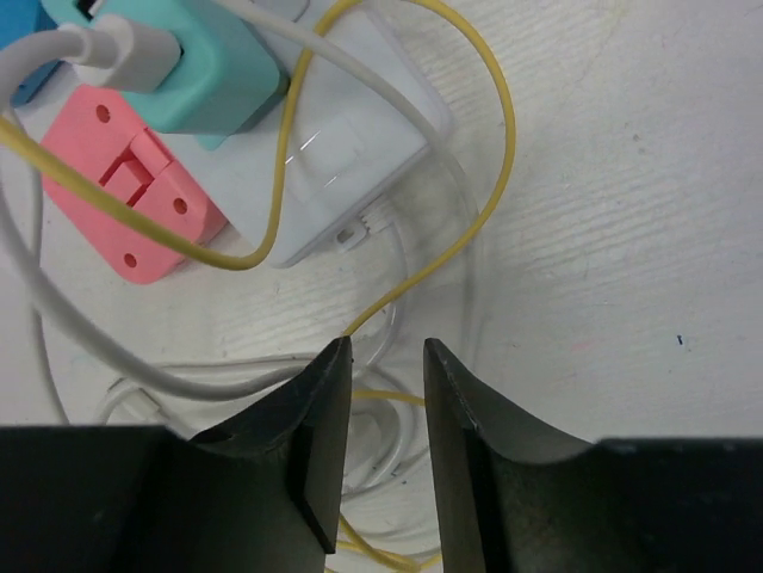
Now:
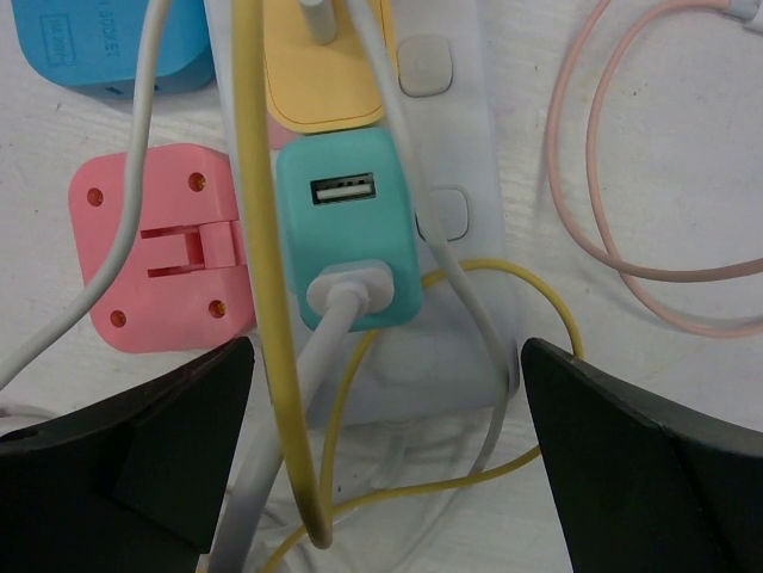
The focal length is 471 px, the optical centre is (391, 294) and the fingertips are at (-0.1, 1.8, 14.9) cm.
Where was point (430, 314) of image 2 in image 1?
[322, 94]
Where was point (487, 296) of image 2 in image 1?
[355, 45]
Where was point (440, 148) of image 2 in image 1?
out of view
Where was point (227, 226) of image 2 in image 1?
[144, 135]
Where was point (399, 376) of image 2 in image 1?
[334, 166]
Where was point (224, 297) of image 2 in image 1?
[180, 193]
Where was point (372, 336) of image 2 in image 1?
[285, 142]
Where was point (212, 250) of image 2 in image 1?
[148, 160]
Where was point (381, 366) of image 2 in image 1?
[313, 165]
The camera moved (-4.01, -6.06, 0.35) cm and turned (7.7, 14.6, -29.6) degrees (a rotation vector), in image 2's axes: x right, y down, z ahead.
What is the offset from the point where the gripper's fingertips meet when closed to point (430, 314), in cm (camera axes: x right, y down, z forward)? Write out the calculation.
Match in image 1: (322, 94)
Lens distortion: small
With the camera's turn undone = (322, 94) rotated by (-7.7, -14.6, 29.6) degrees = (299, 118)
Shift in y = 118 - 314 = -196 px
Pixels from centre = 118 - 294 = -176 px
Depth = (focal length * move down - pixels from centre * move ahead) / shift = (471 * (-6.06) - (-176) * 0.35) / (-196) = (-2854.26 - (-61.6)) / (-196) = -2792.66 / (-196) = 14.2 cm
Right of the camera = (x - centre x) * depth / focal length = (430 - 391) * 14.2 / 471 = 1.2 cm
Down from the camera = (y - centre y) * depth / focal length = (314 - 294) * 14.2 / 471 = 0.6 cm
Offset = (right, down, depth) - fingertips = (1.2, 0.6, 14.2) - (-0.1, 1.8, 14.9) = (1.3, -1.2, -0.7) cm
If I closed now, would that point be between the fingertips? maybe
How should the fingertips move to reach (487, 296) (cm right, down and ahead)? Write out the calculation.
Match in image 1: (355, 45)
Lens distortion: small
With the camera's turn undone = (355, 45) rotated by (-7.7, -14.6, 29.6) degrees = (351, 100)
Shift in y = 100 - 296 = -196 px
Pixels from centre = 100 - 294 = -194 px
Depth = (focal length * move down - pixels from centre * move ahead) / shift = (471 * (-6.06) - (-194) * 0.35) / (-196) = (-2854.26 - (-67.9)) / (-196) = -2786.36 / (-196) = 14.2 cm
Right of the camera = (x - centre x) * depth / focal length = (487 - 391) * 14.2 / 471 = 2.9 cm
Down from the camera = (y - centre y) * depth / focal length = (296 - 294) * 14.2 / 471 = 0.1 cm
Offset = (right, down, depth) - fingertips = (2.9, 0.1, 14.2) - (-0.1, 1.8, 14.9) = (3.0, -1.7, -0.7) cm
If I closed now, would that point be between the fingertips? maybe
